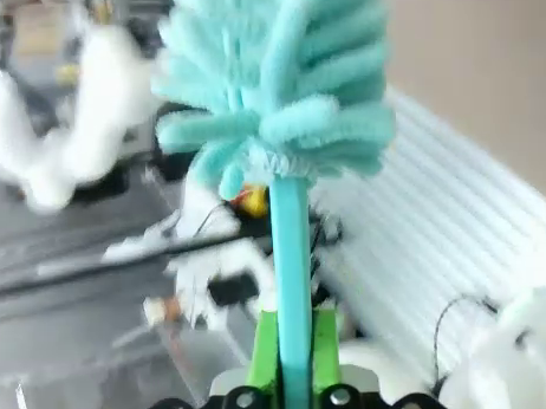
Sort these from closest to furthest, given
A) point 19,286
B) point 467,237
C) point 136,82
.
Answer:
point 19,286 → point 467,237 → point 136,82

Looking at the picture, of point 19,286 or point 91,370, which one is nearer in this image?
point 19,286

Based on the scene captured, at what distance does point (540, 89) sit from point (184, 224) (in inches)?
40.96

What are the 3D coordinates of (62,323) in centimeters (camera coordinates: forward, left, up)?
(299.8, 167.6, -91.3)

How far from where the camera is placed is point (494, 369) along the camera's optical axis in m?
0.341

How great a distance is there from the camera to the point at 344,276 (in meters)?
0.868

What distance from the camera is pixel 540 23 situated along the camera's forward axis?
0.329m

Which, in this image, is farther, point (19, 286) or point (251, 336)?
point (251, 336)

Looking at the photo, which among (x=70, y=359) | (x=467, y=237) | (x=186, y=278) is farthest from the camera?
(x=70, y=359)

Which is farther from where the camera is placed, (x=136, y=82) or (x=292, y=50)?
(x=136, y=82)

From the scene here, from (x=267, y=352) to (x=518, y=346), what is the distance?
37.2 cm

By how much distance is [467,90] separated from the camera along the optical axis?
42.1 centimetres

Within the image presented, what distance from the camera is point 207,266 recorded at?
119.8 centimetres

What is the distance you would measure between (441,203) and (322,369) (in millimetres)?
587

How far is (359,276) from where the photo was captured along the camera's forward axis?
0.828 m

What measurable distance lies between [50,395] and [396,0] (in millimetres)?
3097

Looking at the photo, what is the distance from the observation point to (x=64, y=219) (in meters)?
3.828

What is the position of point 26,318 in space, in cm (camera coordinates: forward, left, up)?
(287.9, 194.4, -86.3)

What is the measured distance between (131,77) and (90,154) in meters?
0.228

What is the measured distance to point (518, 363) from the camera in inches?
13.66

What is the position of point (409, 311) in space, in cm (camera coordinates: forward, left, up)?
(73.1, -24.9, -19.2)

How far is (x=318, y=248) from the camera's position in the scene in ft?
2.927

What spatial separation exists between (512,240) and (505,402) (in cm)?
30.0
